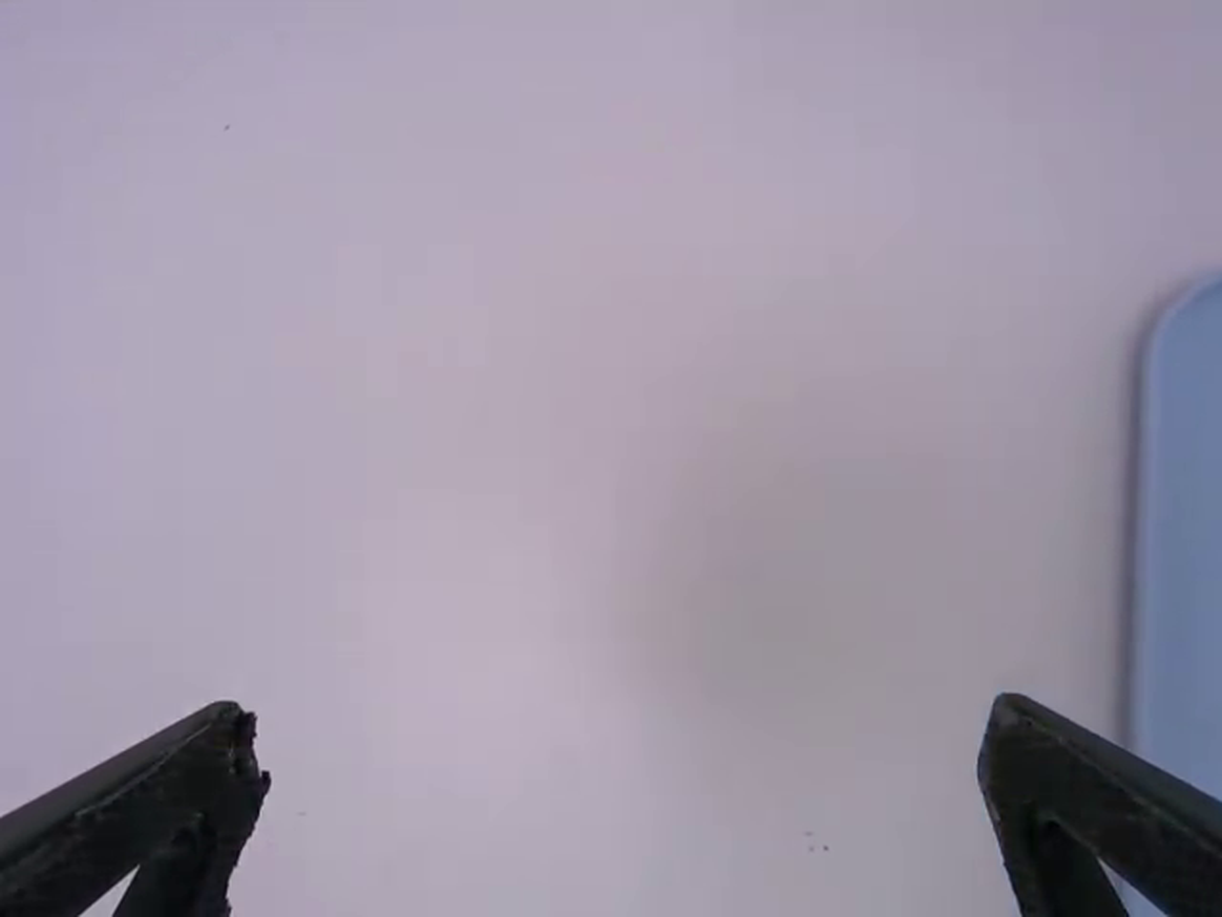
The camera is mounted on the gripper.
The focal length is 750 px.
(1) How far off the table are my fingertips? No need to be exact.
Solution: roughly 7 in
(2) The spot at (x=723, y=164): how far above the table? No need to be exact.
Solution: roughly 0 in
